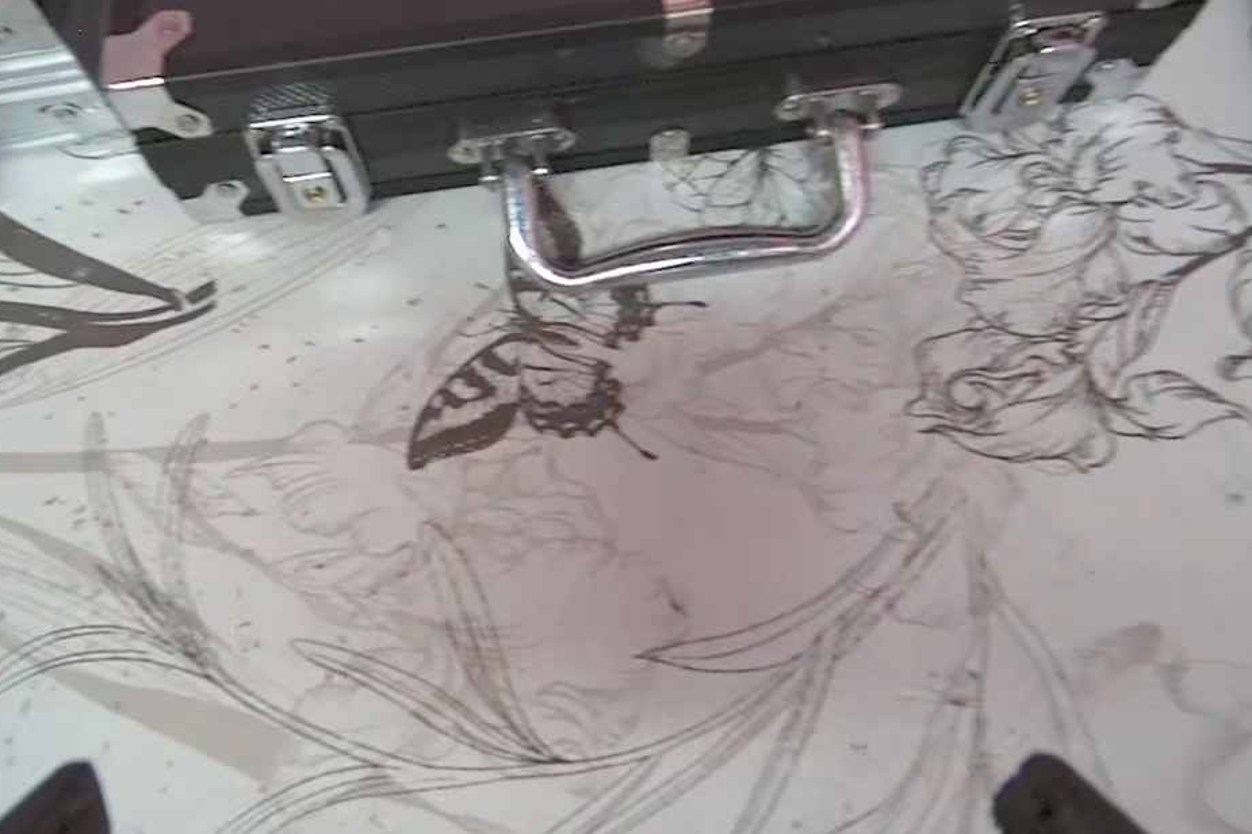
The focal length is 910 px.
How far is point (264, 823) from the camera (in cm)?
21.3
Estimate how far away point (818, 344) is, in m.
0.258
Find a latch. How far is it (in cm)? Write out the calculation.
Position in the image: (309, 167)
Edges: (257, 172), (359, 157)
Apparent size = √((359 − 257)² + (172 − 157)²) = 103 px
Physical size ≈ 2.8 cm
Depth = focal length × physical size / apparent size = 910 × 2.8 / 103 = 24.7 cm
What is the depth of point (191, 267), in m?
0.278
